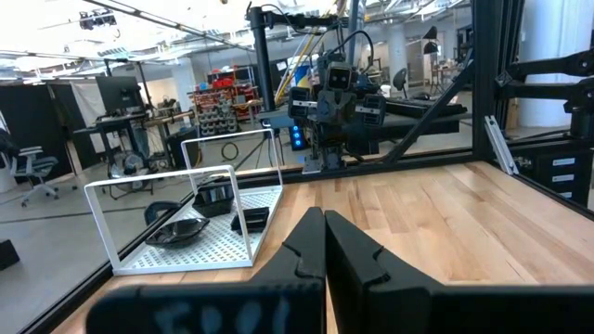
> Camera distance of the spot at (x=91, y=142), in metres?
4.1
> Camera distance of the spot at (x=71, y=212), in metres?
2.9
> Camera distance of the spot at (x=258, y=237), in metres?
0.4
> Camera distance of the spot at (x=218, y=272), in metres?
0.4
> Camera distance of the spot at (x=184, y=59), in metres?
4.1
